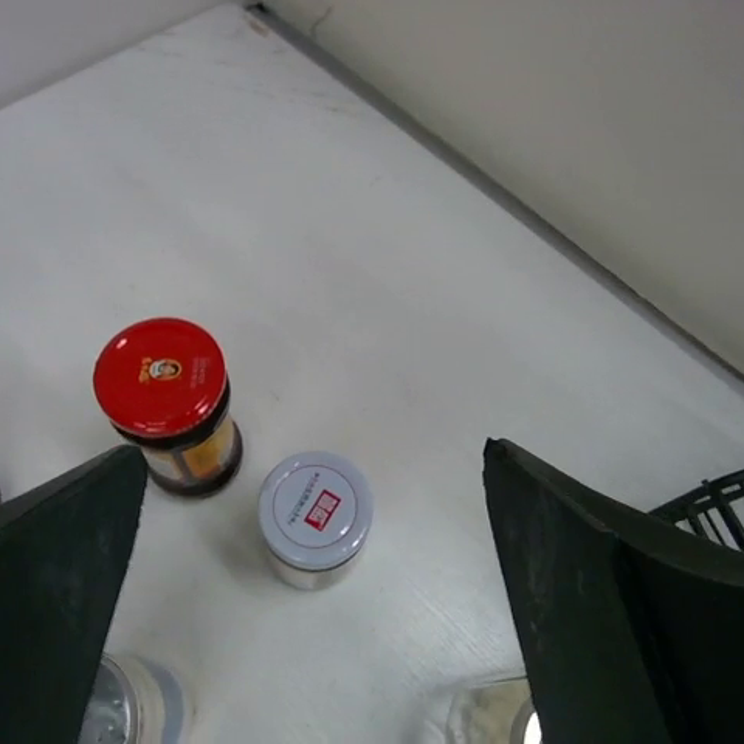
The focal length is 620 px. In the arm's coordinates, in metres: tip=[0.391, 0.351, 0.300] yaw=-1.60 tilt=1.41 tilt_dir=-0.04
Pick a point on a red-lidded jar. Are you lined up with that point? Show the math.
Red-lidded jar: at (161, 375)
Where the gripper would land if lowered vertically: (298, 625)
Error right in the picture ≈ -0.073 m
Error up in the picture ≈ 0.097 m
Picture right, in the arm's axes = (cos(yaw), sin(yaw)) = (cos(-1.60), sin(-1.60)) = (-0.029, -1.000)
Picture up, in the arm's axes = (-sin(yaw), cos(yaw)) = (1.000, -0.029)
Move = error right × picture right + error up × picture up = -0.073 × (-0.029, -1.000) + 0.097 × (1.000, -0.029) = (0.099, 0.070) m
New position = tip + move = (0.391, 0.351) + (0.099, 0.070) = (0.490, 0.421) m
Distance to move = √(0.099² + 0.070²) = 0.121 m
Lined up (within 0.02 m)? 0.121 ≥ 0.02, so no
